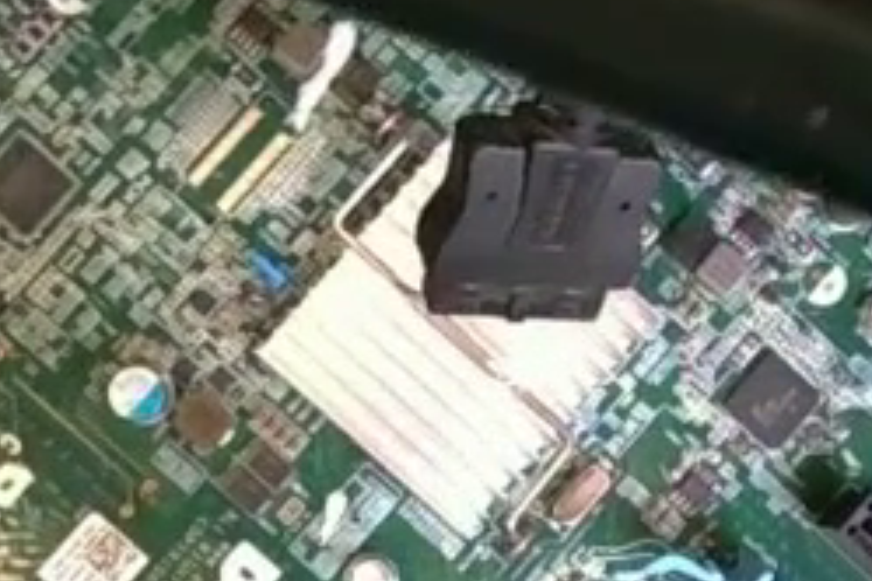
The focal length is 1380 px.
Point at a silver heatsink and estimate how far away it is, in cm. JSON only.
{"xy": [425, 362], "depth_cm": 20.5}
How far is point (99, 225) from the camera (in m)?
0.21
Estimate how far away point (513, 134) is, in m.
0.14
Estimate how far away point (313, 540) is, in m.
0.21
